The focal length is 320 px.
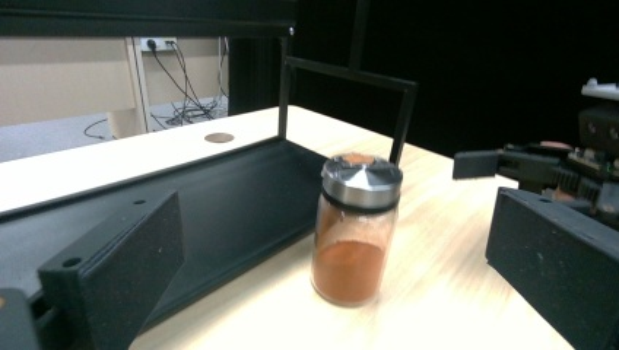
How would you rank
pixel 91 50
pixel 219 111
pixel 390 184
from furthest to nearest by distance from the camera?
pixel 219 111, pixel 91 50, pixel 390 184

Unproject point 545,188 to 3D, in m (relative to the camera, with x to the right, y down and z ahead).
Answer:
(0.204, 0.011, 0.273)

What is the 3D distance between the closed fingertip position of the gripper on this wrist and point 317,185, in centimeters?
28.6

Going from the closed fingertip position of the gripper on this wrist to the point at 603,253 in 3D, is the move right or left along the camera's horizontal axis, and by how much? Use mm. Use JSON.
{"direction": "right", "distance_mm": 50}

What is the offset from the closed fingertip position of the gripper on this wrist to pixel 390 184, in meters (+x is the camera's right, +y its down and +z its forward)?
(0.044, -0.002, 0.096)

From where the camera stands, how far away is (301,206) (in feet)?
1.173

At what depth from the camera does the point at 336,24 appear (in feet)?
4.170

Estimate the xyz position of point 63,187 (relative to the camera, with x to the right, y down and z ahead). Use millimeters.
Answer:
(-293, 14, 374)

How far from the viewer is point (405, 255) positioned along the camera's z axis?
0.316 meters

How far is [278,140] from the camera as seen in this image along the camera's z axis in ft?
1.683

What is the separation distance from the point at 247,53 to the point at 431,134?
86.5 centimetres

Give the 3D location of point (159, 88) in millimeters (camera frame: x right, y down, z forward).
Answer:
(-760, -444, 1602)

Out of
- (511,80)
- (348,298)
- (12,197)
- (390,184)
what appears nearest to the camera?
(390,184)

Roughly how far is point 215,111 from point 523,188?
193.4cm

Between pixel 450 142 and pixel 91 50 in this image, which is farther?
pixel 91 50

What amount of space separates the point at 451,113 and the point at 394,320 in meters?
0.912

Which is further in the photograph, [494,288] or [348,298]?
[494,288]

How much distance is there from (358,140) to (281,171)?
0.211 meters

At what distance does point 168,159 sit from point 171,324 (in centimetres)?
28.5

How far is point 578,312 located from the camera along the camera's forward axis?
0.231ft

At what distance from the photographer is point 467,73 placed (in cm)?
95.5

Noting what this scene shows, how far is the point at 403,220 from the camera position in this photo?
0.372 meters

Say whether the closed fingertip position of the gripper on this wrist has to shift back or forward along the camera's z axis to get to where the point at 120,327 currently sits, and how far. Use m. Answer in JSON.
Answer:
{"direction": "back", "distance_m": 0.050}

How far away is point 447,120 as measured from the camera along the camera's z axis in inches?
40.34

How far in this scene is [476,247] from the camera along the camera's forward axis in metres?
0.340

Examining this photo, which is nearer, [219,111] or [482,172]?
[482,172]

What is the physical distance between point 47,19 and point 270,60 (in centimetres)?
121.0
